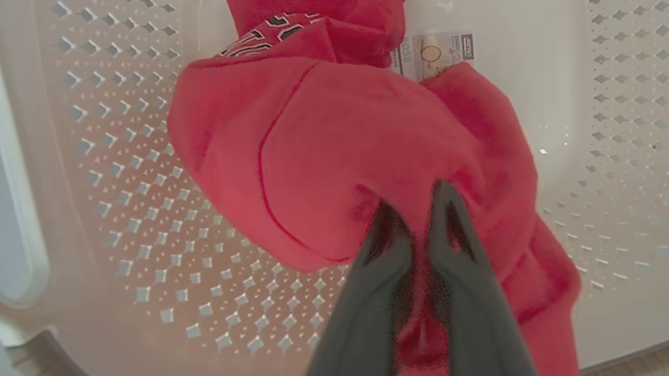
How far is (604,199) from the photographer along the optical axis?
20.4 cm

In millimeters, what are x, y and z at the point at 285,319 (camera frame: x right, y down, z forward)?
(-21, 60, 222)

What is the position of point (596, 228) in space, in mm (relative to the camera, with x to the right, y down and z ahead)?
(128, 22, 203)

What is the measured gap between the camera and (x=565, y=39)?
0.220 m

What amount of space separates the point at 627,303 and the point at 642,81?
0.100 m

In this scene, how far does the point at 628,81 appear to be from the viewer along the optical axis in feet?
0.608

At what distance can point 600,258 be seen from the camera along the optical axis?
0.196 m

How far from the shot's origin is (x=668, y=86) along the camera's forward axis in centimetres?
16.6

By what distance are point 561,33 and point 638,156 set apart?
8.2cm

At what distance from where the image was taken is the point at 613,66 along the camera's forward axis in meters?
0.192

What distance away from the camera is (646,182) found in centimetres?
18.4

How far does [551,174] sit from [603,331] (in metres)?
0.093

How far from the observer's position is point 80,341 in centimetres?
19.3

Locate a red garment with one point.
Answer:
(313, 141)
